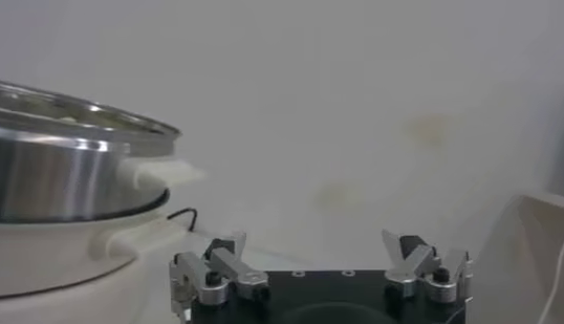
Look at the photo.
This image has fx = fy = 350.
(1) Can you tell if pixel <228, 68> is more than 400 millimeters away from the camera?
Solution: yes
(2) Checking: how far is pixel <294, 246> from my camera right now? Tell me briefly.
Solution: 708 millimeters, roughly.
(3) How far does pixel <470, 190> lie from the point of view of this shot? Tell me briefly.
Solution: The depth is 669 millimeters.
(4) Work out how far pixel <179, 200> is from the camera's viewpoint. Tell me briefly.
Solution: Roughly 721 millimeters.
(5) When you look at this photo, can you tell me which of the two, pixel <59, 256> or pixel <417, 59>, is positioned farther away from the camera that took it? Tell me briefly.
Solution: That would be pixel <417, 59>.
